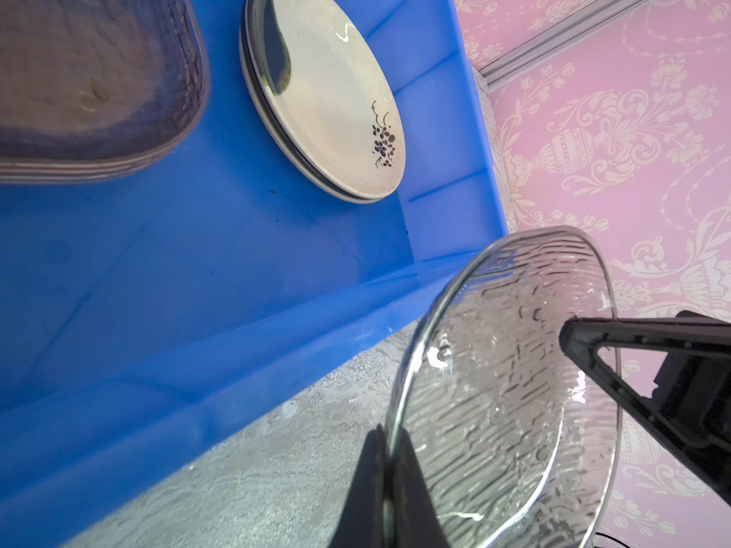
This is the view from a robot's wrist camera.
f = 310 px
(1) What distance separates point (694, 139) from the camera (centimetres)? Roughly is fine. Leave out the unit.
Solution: 47
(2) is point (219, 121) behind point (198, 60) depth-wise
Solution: yes
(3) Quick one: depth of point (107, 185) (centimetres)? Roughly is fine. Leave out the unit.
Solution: 15
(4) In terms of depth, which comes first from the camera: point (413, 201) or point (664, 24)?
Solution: point (413, 201)
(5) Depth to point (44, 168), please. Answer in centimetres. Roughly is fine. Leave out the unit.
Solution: 11
